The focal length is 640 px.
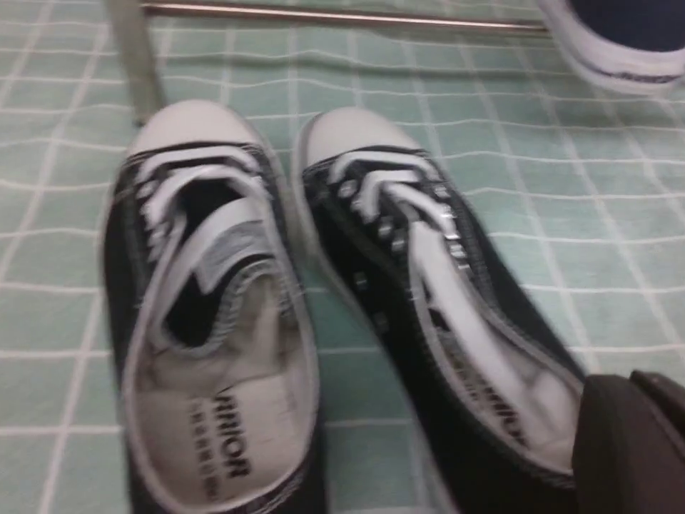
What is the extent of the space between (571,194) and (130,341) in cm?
29.0

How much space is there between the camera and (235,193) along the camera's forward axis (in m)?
0.266

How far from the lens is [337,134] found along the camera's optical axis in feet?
1.122

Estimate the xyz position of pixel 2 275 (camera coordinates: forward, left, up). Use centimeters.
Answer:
(33.2, 16.9, -0.9)

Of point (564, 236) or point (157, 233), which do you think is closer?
point (157, 233)

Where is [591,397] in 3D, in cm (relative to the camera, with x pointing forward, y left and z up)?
(10.9, -4.3, -2.4)

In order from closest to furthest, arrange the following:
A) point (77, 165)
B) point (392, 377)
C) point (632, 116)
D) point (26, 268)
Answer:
point (392, 377) < point (26, 268) < point (77, 165) < point (632, 116)

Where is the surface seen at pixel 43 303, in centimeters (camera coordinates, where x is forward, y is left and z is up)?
(32.1, 14.4, -2.3)

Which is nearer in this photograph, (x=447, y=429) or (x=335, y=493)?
(x=447, y=429)

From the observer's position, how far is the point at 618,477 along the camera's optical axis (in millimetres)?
87

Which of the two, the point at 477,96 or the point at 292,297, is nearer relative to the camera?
the point at 292,297

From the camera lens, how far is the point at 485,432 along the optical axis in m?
0.206

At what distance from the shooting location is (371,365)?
11.87 inches

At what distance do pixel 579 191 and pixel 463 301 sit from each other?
0.201 metres

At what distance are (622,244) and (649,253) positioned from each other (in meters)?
0.016

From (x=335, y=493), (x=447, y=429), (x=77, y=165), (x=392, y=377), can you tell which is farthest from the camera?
(x=77, y=165)

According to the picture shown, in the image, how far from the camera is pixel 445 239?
26.3 cm

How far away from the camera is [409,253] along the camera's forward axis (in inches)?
9.76

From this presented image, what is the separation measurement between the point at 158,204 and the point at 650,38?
26.8 cm

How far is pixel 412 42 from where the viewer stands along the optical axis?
534mm

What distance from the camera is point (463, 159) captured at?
1.389 feet

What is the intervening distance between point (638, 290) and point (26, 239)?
32.9 cm

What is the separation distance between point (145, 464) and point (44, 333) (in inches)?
5.89
